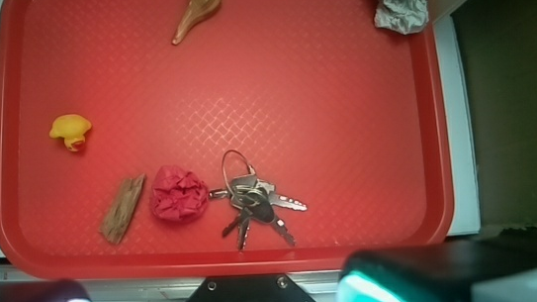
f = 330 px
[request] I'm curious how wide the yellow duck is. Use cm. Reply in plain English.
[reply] I'd put it at 3 centimetres.
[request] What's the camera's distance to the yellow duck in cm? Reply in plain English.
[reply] Roughly 28 centimetres from the viewpoint.
